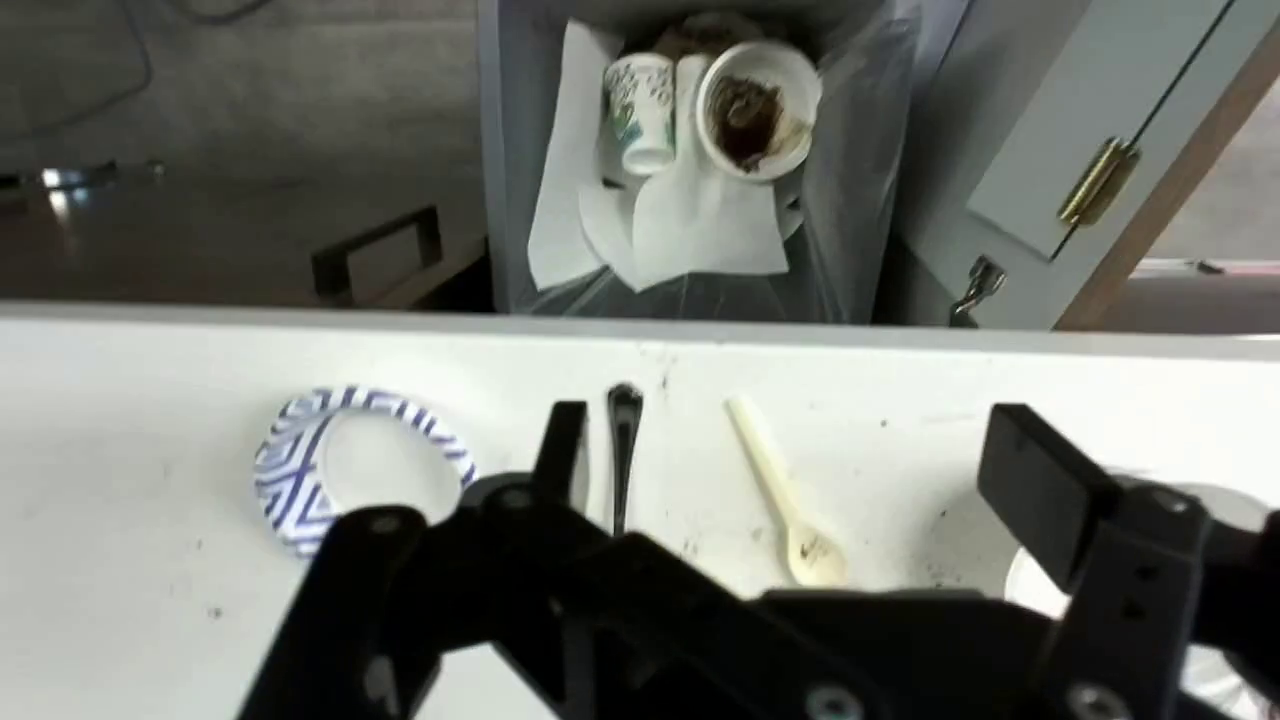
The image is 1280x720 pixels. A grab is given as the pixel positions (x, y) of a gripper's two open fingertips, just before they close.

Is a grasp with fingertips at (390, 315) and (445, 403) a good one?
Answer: No

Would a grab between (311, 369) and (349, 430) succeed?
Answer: Yes

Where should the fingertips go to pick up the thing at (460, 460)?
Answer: [[306, 370], [350, 430]]

